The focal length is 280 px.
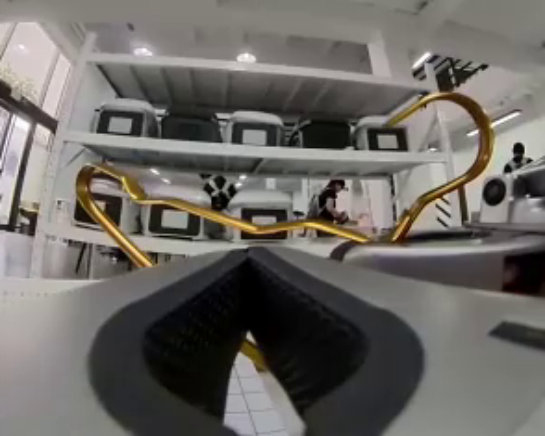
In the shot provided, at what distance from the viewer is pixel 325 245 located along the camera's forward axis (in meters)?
1.29

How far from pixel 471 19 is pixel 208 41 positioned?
4.35 m

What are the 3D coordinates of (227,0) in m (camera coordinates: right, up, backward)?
(-0.327, 1.661, -1.704)

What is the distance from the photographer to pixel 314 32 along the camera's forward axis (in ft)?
6.41

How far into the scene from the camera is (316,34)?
6.473 ft

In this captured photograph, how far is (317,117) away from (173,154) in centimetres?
113.2

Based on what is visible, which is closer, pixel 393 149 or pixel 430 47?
pixel 393 149

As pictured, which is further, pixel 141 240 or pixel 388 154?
pixel 388 154

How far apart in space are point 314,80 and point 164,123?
819mm

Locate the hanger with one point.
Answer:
(254, 227)

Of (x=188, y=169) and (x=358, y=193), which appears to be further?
(x=358, y=193)

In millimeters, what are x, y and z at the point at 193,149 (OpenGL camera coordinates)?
(-338, 283, -1152)

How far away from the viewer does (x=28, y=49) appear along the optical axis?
331.9 cm

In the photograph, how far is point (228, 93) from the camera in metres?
1.55

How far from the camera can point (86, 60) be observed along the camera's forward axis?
3.417ft

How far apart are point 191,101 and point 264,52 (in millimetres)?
3990

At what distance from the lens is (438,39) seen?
2107mm

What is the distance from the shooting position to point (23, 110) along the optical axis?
3643 millimetres
